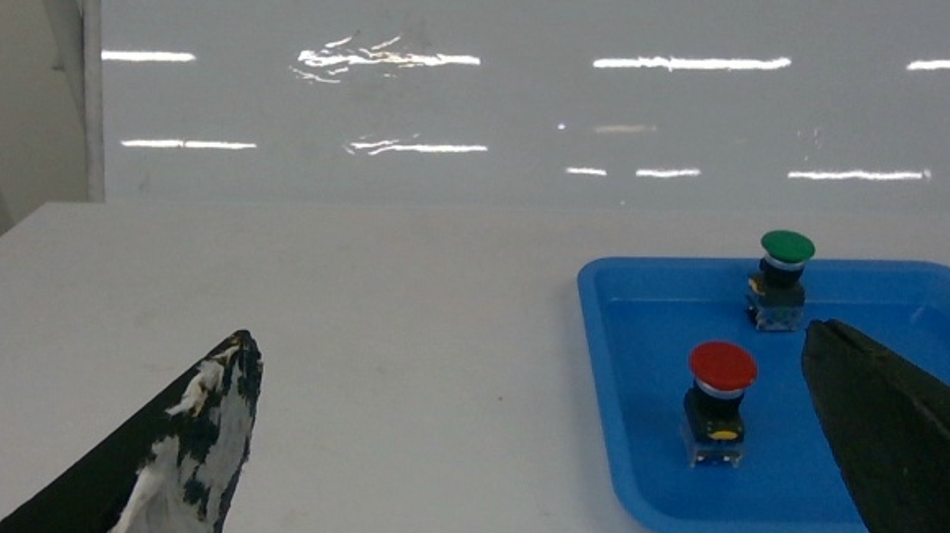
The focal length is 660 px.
Which direction must the red button be moved, horizontally, to be centred in the photograph?
Answer:
left
From the camera's view, does the tray at (615, 447) sit left or right of the gripper?
Answer:
right
Considering only up and down in the image, which one takes the gripper toward the red button?
Answer:
down
